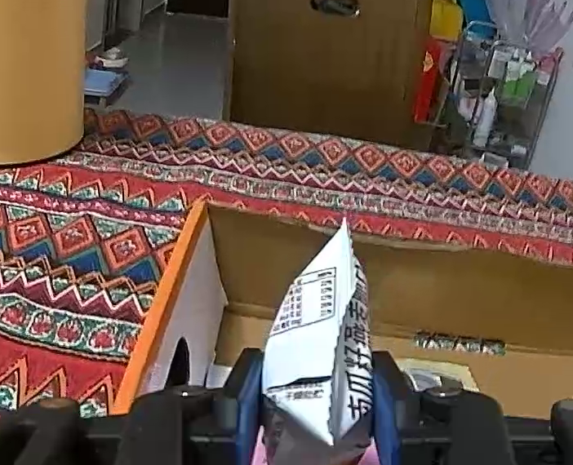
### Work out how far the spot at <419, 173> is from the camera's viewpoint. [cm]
56.5 centimetres.

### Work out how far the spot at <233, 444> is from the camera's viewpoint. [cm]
9.7 centimetres.

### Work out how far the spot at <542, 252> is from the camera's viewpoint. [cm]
47.9 centimetres.

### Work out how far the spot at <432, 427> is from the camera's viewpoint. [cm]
10.0 centimetres.

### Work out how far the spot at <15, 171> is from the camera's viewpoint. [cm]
46.2 centimetres.

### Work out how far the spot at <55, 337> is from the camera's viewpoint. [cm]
30.9 centimetres.

